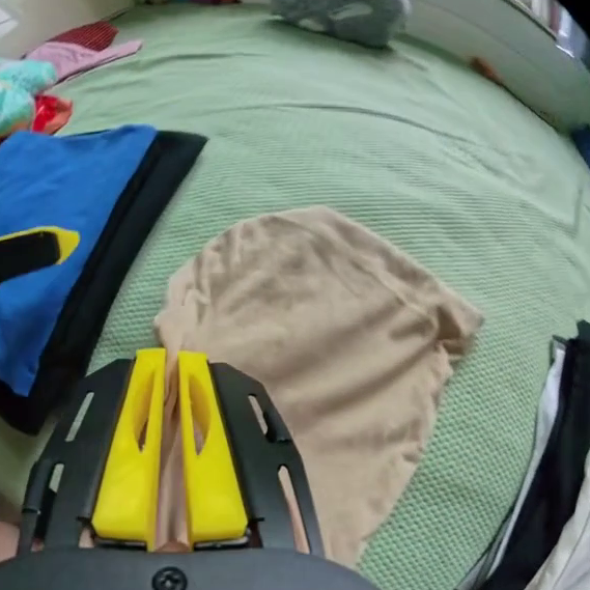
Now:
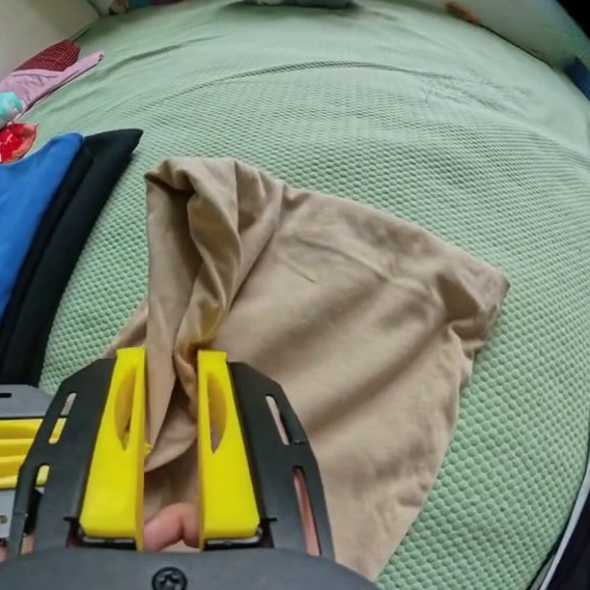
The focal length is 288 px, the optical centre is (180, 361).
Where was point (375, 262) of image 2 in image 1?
[398, 290]
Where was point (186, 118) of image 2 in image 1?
[243, 135]
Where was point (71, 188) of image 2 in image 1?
[142, 178]
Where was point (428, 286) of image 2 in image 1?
[429, 312]
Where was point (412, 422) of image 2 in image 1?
[412, 403]
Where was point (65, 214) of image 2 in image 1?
[136, 201]
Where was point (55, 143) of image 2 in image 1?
[131, 130]
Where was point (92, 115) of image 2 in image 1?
[138, 106]
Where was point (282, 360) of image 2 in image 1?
[330, 355]
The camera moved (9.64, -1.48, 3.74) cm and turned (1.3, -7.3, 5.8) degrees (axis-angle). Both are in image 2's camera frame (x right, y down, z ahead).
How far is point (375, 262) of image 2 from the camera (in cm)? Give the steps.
Match in image 1: (398, 290)
Lens distortion: too large to triangulate
Depth by eye ~ 17.8 cm
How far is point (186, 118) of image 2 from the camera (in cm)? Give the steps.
Match in image 1: (243, 135)
Lens distortion: too large to triangulate
Depth by eye ~ 30.7 cm
